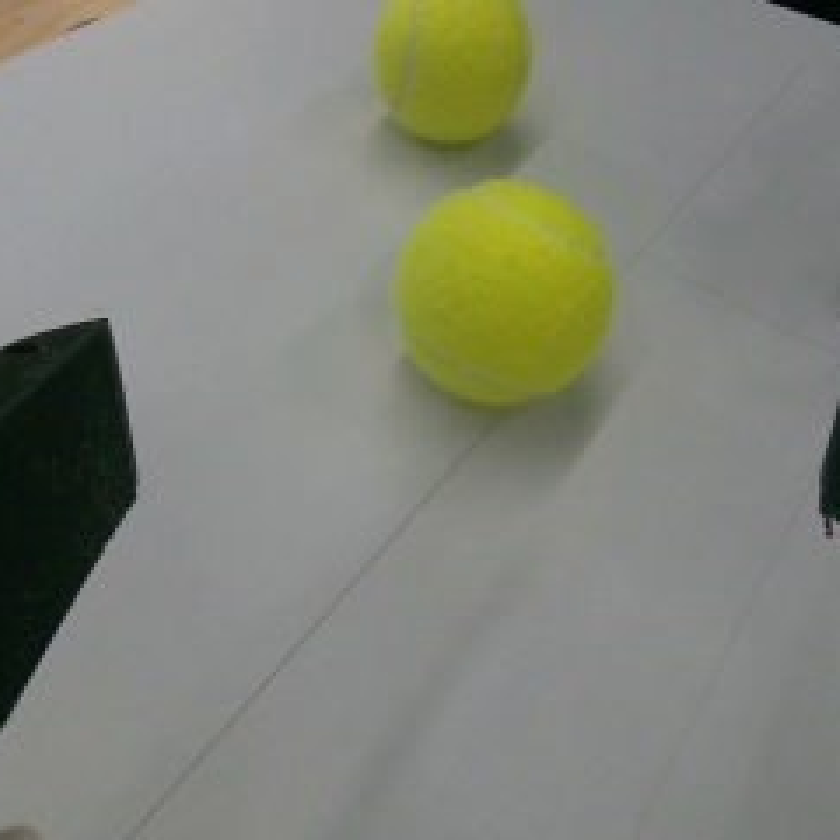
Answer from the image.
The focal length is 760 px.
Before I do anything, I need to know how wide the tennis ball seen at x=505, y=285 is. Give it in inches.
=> 2.4 inches
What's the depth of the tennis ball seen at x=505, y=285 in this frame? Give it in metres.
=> 0.201 metres
